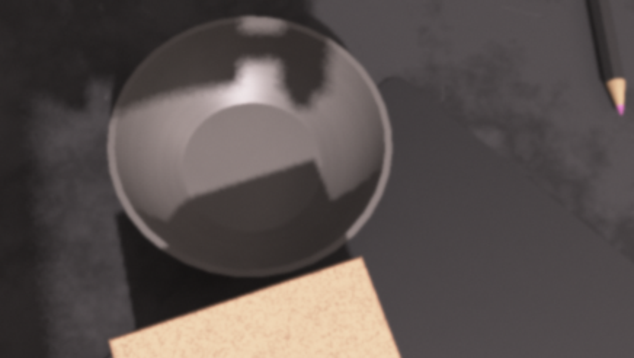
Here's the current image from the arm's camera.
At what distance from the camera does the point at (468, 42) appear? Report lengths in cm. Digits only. 41.4
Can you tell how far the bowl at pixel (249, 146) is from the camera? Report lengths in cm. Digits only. 37.8
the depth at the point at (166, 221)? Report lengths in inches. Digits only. 13.6
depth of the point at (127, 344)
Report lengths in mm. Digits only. 266
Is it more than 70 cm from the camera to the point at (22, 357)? No
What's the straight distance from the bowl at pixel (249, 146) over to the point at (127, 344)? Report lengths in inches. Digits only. 5.4
